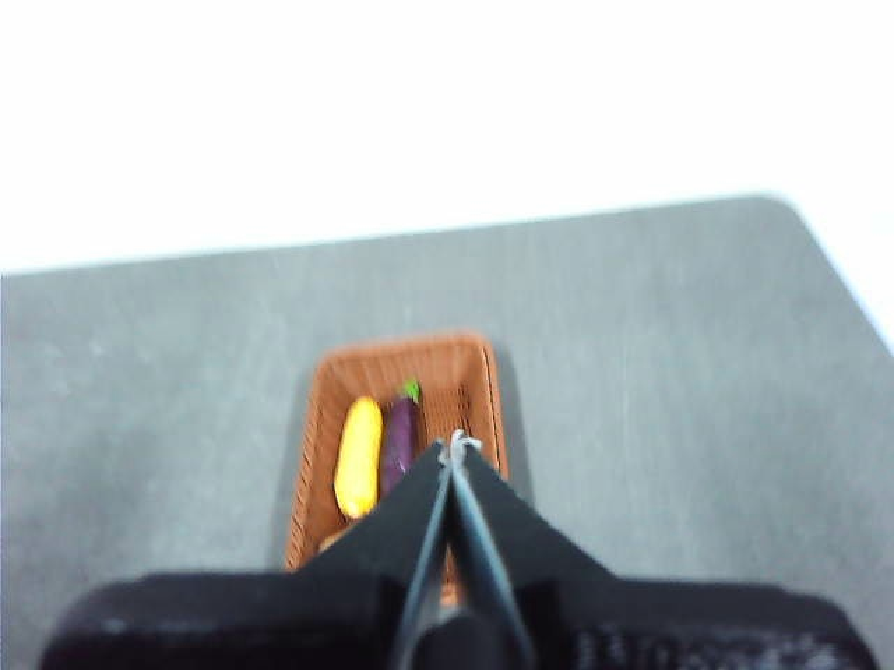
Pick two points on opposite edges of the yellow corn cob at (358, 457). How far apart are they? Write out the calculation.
True size ≈ 3.7 cm
Edges: (338, 456), (377, 459)
Size in the image = √((377 - 338)² + (459 - 456)²) = 39 px
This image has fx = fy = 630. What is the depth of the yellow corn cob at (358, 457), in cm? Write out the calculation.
Distance = focal length × true size / size in the image = 630 × 3.7 / 39 = 59.8 cm
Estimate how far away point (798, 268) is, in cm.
78.6
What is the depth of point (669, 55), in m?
0.75
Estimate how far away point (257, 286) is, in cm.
87.0
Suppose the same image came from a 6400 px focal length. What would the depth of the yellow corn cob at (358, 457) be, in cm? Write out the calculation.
Distance = focal length × true size / size in the image = 6400 × 3.7 / 39 = 607.2 cm
